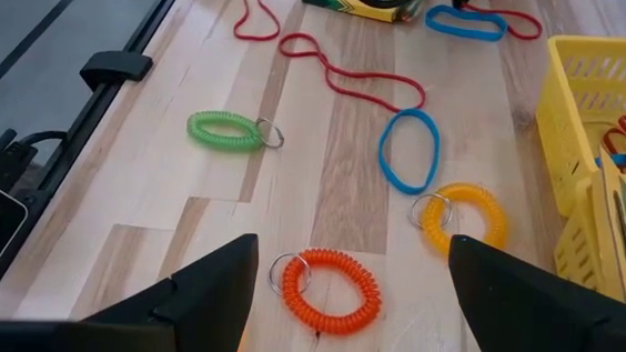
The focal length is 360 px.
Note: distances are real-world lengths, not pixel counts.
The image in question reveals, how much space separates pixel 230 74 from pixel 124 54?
0.324 ft

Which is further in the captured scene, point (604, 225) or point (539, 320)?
point (604, 225)

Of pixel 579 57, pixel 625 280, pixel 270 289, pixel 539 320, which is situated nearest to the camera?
pixel 539 320

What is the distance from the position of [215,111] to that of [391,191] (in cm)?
14.5

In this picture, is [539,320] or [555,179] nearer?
[539,320]

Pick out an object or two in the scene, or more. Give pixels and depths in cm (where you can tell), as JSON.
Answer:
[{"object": "orange coil", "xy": [330, 291], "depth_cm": 20.2}, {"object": "long red band", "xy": [347, 74]}, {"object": "green coil", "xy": [229, 131], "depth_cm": 27.5}, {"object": "yellow coil", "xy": [466, 220], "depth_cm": 22.0}]

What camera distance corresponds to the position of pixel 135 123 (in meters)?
0.289

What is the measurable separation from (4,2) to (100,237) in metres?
2.642

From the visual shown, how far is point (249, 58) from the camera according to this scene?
32.5 centimetres

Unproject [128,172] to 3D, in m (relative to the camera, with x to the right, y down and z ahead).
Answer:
(-0.133, -0.002, 0.262)

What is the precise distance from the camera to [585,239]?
0.163m

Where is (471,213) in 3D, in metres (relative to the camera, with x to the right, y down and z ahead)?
(0.099, 0.024, 0.223)

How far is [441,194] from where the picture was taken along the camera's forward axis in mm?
226

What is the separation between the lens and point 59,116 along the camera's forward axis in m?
1.527

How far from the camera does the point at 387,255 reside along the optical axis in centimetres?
21.2

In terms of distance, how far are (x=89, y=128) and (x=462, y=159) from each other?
28.5 centimetres

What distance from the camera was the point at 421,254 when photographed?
0.211 meters

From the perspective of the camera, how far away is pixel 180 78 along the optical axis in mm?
316
